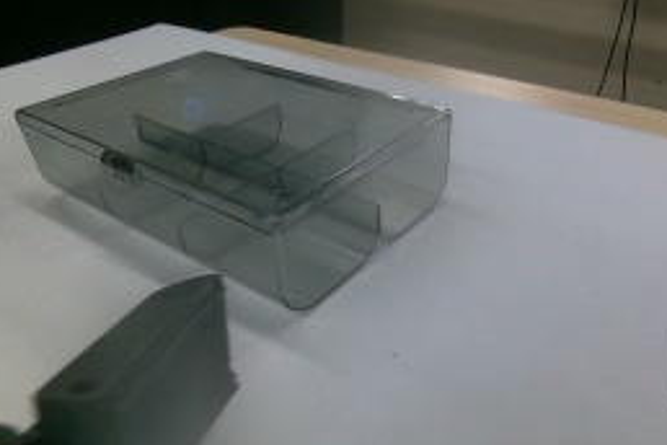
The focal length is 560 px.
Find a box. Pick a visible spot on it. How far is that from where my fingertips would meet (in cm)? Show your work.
Where the fingertips would meet: at (446, 309), depth ≈ 11.2 cm
Box: at (226, 164), depth ≈ 30.8 cm
Forward = object depth - fingertip depth = 30.8 - 11.2 = 19.6 cm
Right of the fingertips ≈ -10.5 cm
Down from the fingertips ≈ -6.5 cm
Straight-line distance = √(forward² + right² + down²) = √(19.6² + (-10.5)² + (-6.5)²) = 23.2 cm
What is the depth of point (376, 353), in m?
0.21
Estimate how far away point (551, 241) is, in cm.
26.5
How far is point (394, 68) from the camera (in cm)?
53.5
